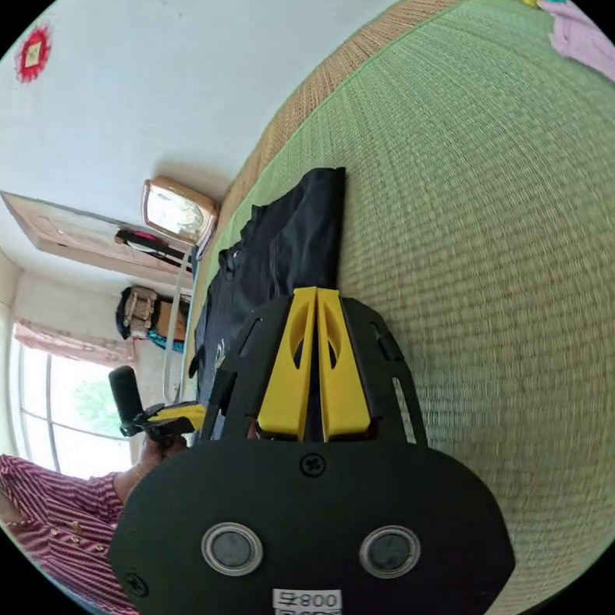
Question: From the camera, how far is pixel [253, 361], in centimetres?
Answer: About 7.8 centimetres

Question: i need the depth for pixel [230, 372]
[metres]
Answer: About 0.075 metres

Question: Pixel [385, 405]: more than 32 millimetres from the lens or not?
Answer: Yes

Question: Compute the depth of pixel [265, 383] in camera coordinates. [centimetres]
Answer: About 7.2 centimetres

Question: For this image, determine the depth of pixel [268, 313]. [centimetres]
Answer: About 9.8 centimetres

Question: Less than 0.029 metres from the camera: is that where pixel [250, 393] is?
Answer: No

